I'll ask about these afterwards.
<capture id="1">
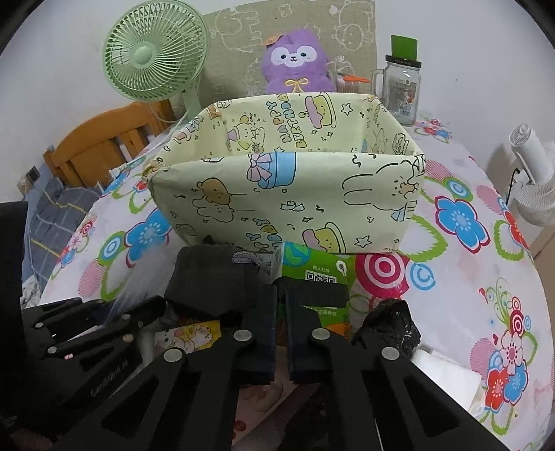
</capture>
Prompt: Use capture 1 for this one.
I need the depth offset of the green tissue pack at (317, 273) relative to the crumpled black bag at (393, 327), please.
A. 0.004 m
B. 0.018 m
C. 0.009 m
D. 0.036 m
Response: D

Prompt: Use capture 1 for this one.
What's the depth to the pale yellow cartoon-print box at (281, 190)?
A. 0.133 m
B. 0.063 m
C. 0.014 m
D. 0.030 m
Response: A

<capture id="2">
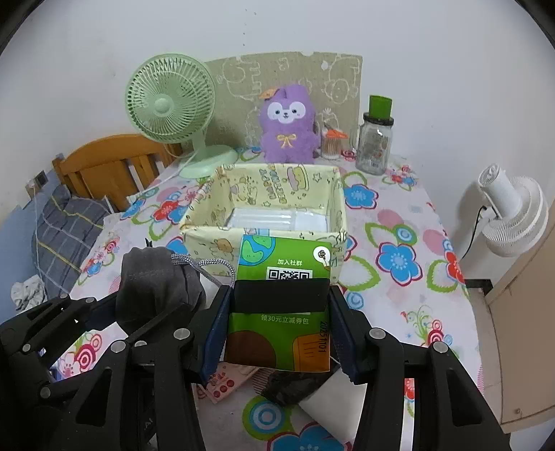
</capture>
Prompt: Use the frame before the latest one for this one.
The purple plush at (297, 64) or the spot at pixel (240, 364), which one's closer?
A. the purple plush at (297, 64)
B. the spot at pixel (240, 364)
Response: B

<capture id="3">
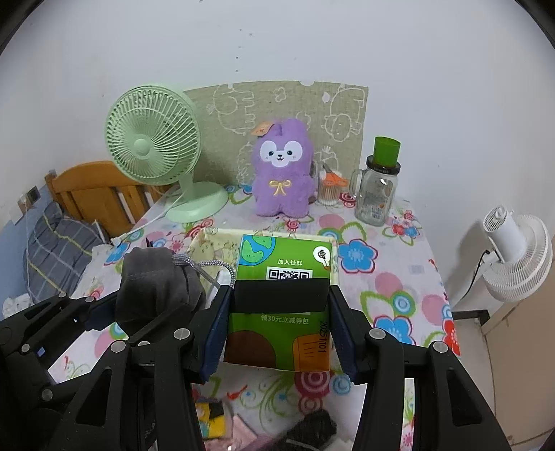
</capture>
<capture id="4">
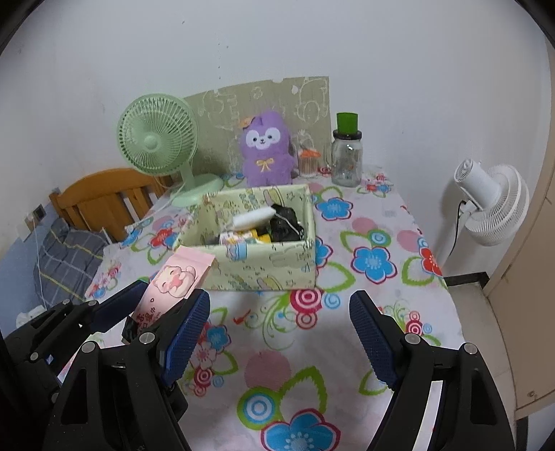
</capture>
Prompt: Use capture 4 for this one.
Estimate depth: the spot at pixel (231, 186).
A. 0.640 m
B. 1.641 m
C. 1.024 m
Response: A

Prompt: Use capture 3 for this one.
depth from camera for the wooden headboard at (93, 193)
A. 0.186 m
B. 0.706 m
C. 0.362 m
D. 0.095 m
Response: B

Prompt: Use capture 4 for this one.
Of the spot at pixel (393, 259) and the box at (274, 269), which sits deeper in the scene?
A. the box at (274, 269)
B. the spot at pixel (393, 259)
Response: B

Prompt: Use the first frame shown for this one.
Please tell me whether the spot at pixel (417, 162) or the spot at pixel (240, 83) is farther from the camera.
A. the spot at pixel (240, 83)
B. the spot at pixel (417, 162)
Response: A

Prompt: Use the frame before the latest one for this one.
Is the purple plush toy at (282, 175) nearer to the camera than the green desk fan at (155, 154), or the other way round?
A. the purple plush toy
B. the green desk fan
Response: B

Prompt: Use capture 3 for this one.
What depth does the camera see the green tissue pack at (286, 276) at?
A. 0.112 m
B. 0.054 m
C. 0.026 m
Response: A

